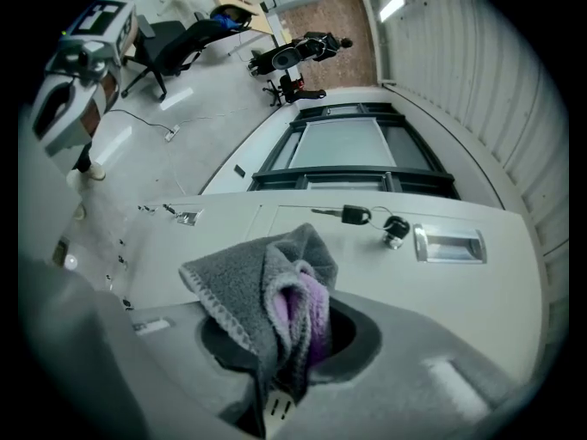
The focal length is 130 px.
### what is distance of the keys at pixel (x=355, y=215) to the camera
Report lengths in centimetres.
I'd say 10.4 centimeters.

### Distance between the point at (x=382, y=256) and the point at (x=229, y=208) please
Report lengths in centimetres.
Close to 23.6 centimeters.

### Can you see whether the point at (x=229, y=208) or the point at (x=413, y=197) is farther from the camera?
The point at (x=229, y=208), by depth.

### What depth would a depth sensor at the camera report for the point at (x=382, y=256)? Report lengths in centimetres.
It's roughly 10.9 centimeters from the lens.

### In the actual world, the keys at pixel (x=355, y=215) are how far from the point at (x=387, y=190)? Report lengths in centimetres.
The distance is about 113.3 centimeters.

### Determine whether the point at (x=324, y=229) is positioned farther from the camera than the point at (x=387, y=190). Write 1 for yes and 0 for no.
0

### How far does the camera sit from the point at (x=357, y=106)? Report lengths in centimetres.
The point at (x=357, y=106) sits about 223.3 centimeters away.

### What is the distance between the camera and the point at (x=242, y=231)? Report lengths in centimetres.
Somewhere near 18.0 centimeters.

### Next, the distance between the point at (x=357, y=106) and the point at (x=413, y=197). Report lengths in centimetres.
That's roughly 356.0 centimeters.

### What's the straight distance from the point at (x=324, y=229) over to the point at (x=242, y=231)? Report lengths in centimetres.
~11.5 centimeters

